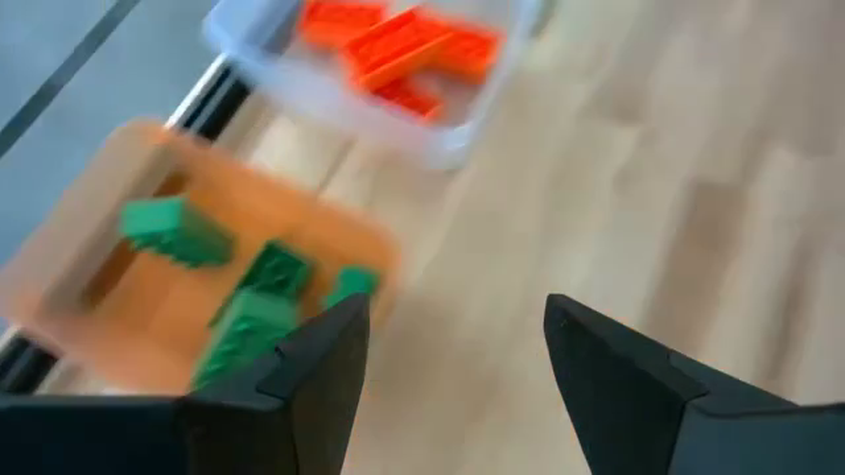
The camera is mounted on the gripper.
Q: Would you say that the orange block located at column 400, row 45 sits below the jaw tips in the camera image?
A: No.
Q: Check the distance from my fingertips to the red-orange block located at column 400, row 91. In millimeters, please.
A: 223 mm.
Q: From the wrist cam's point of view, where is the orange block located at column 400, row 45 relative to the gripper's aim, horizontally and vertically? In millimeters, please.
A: 28 mm to the left; 81 mm up.
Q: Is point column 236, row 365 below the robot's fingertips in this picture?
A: Yes.
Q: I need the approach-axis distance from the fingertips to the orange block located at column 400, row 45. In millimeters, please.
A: 215 mm.
